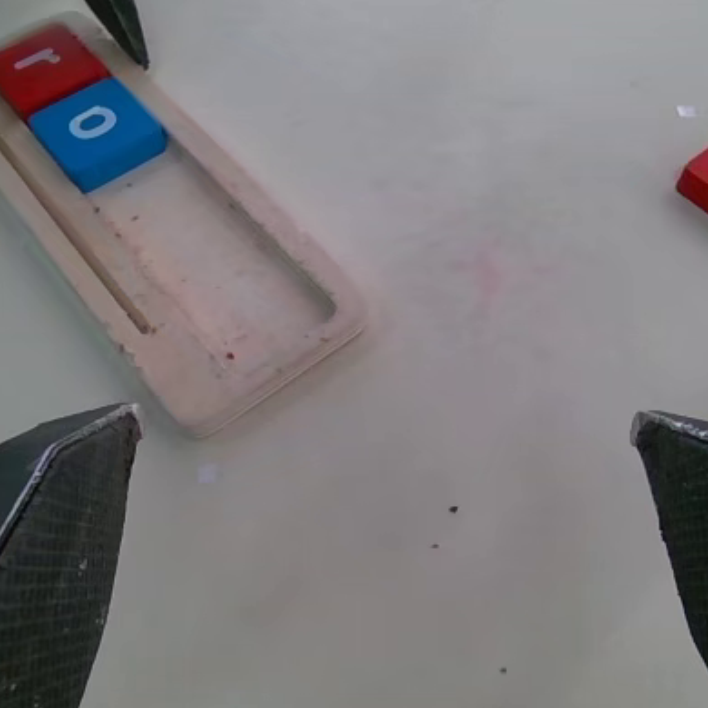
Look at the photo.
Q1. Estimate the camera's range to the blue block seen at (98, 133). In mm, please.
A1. 222mm, roughly.

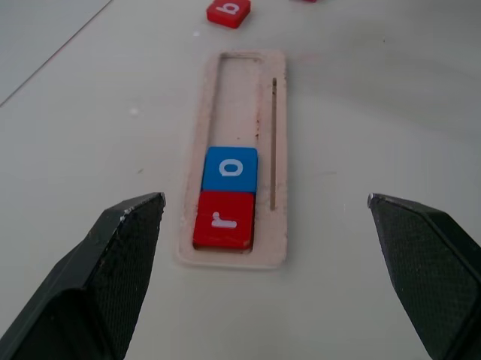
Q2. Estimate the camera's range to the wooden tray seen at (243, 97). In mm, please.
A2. 210mm, roughly.

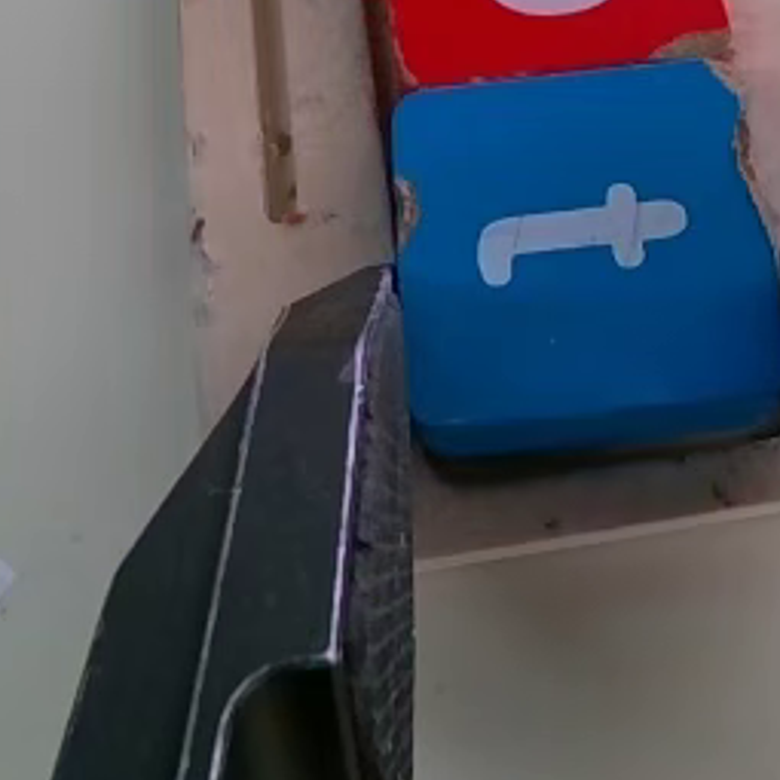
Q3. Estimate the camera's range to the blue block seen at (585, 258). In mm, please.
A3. 98mm, roughly.

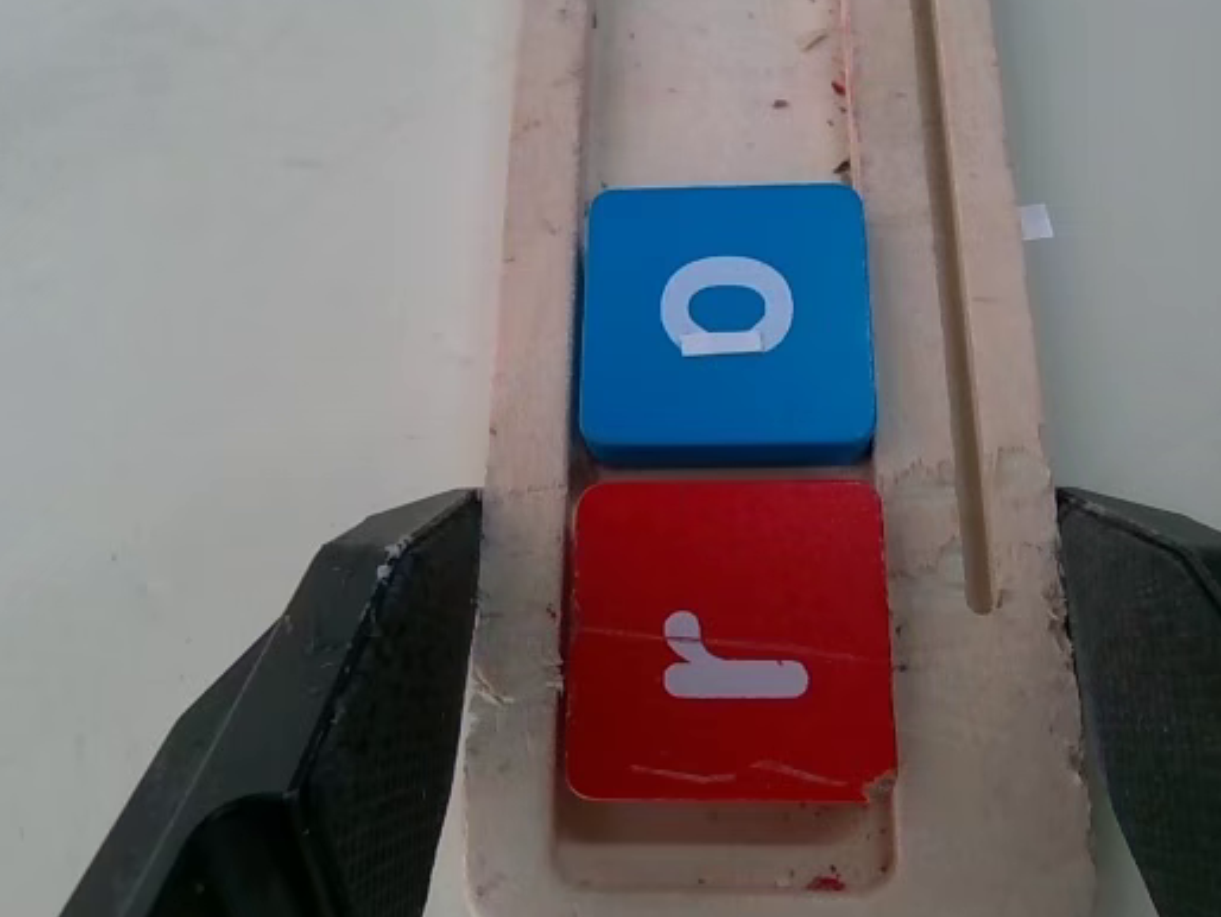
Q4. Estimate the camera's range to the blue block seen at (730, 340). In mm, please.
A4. 98mm, roughly.

